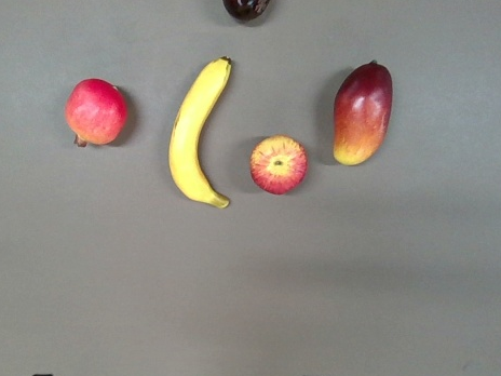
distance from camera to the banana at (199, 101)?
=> Approximately 52.5 centimetres.
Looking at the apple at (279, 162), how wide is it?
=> Approximately 6.8 centimetres.
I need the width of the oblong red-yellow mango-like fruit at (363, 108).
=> Approximately 6.5 centimetres.
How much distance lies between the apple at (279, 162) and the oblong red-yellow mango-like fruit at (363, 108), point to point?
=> Approximately 11.6 centimetres.
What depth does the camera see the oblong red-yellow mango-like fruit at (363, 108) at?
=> Approximately 49.1 centimetres.
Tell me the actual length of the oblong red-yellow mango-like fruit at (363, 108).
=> Approximately 11.3 centimetres.
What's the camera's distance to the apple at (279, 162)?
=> Approximately 50.5 centimetres.
